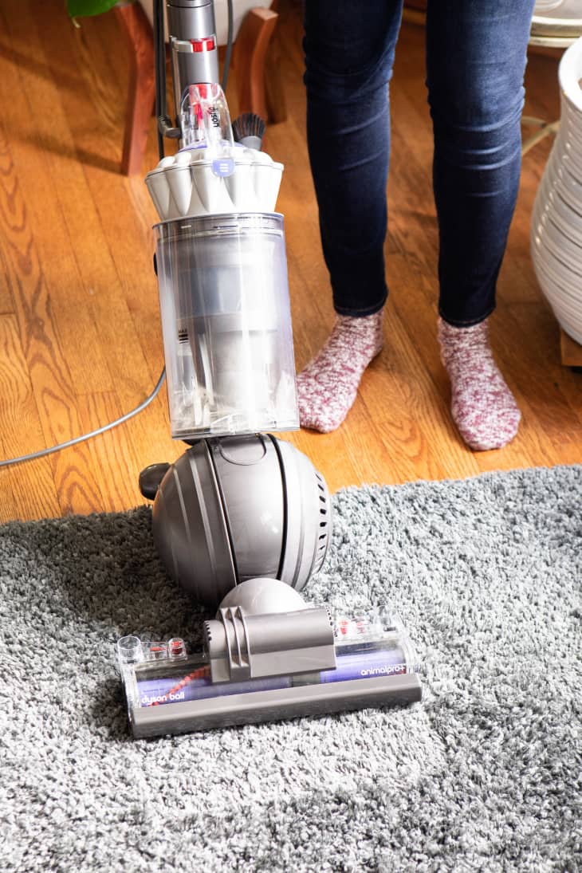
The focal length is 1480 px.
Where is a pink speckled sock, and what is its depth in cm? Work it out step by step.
Position in the image: (477, 388)
Endpoints: (442, 319), (497, 448)
Span in the image = √((497 - 442)² + (448 - 319)²) = 140 px
True span ≈ 19.5 cm
Depth = focal length · true span / span in the image = 1480 · 19.5 / 140 = 206.1 cm
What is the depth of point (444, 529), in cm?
183.1
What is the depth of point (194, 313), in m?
1.604
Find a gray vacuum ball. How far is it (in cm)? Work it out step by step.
Position in the image: (241, 516)
Endpoints: (155, 532), (329, 498)
Span in the image = √((329 - 155)² + (532 - 498)²) = 177 px
True span ≈ 19.3 cm
Depth = focal length · true span / span in the image = 1480 · 19.3 / 177 = 161.4 cm
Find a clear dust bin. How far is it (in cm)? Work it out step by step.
Position in the image: (227, 324)
Endpoints: (218, 214), (236, 433)
Span in the image = √((236 - 218)² + (433 - 214)²) = 220 px
True span ≈ 23.8 cm
Depth = focal length · true span / span in the image = 1480 · 23.8 / 220 = 160.1 cm
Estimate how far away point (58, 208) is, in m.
2.548
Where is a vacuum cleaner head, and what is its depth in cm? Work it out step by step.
Position in the image: (266, 665)
Endpoints: (125, 681), (413, 650)
Span in the image = √((413 - 125)² + (681 - 650)²) = 290 px
True span ≈ 30.1 cm
Depth = focal length · true span / span in the image = 1480 · 30.1 / 290 = 153.6 cm
